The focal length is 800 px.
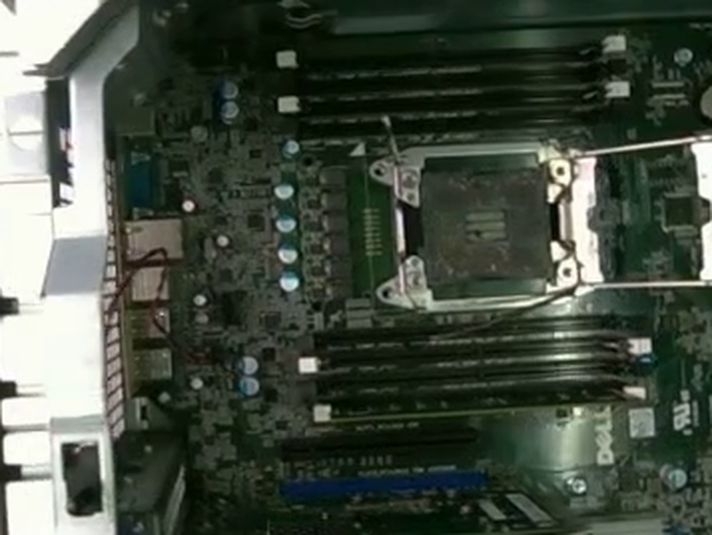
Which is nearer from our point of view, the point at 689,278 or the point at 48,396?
the point at 48,396

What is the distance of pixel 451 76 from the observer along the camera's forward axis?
370 millimetres

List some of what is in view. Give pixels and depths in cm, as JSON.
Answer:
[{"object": "green motherboard", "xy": [228, 280], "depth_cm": 35.7}, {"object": "socket", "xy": [485, 208], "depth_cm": 37.1}]

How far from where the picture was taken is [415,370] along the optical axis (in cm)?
36.8

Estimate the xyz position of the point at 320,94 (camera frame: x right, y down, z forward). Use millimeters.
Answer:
(-17, -79, 360)

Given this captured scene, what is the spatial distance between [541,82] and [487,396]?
0.146m

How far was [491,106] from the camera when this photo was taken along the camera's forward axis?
0.372 meters

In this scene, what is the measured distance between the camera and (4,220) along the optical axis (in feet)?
1.190

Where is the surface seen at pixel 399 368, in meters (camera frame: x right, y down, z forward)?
(0.019, 0.046, 0.367)

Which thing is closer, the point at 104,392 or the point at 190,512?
the point at 104,392

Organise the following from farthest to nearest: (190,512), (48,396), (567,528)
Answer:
(190,512)
(567,528)
(48,396)

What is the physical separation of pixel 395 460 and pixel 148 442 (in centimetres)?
11.3

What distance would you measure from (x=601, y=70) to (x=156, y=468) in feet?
0.852

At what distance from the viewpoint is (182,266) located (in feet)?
1.161

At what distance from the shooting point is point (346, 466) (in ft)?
1.193

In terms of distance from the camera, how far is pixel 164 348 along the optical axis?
13.31 inches

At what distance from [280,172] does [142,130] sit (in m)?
0.065

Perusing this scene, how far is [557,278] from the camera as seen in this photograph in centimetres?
37.4
